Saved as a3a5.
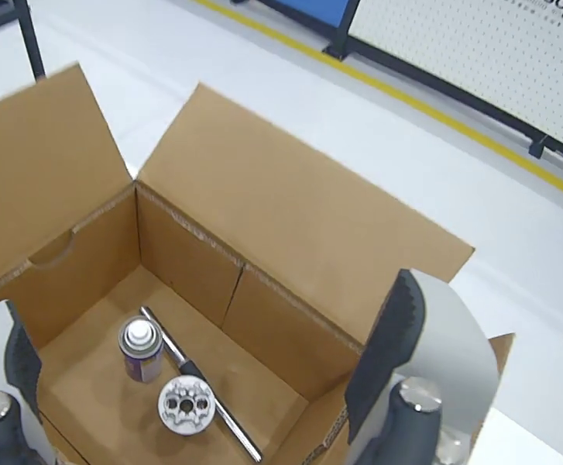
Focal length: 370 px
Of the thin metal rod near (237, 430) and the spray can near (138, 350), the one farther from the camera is the thin metal rod.
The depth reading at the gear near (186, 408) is three hundred sixty-five millimetres.
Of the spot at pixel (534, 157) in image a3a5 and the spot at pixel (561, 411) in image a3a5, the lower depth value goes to the spot at pixel (561, 411) in image a3a5.
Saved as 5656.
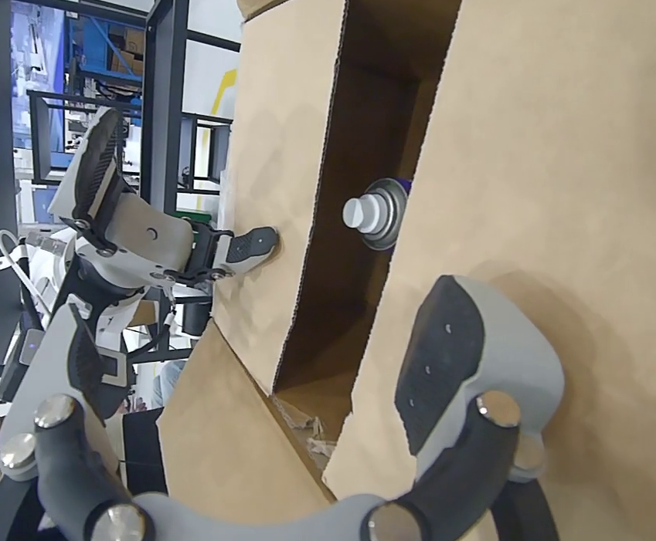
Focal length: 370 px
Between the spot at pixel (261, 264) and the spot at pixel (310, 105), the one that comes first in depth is the spot at pixel (310, 105).
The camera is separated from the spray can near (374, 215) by two hundred eight millimetres.
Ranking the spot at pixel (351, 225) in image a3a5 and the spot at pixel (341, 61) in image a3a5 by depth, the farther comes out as the spot at pixel (341, 61) in image a3a5.
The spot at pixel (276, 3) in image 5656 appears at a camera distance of two hundred fifteen millimetres.
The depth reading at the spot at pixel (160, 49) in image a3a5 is one thousand nine hundred sixty-three millimetres.
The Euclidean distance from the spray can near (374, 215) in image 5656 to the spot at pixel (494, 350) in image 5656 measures one hundred thirty-four millimetres.
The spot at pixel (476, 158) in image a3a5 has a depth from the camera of two thousand sixty-three millimetres.
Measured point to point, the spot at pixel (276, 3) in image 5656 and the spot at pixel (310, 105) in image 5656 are seventy-three millimetres apart.
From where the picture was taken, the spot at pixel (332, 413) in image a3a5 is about three hundred forty-six millimetres away.
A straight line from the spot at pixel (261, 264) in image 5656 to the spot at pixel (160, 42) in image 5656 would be eight hundred sixty-two millimetres long.
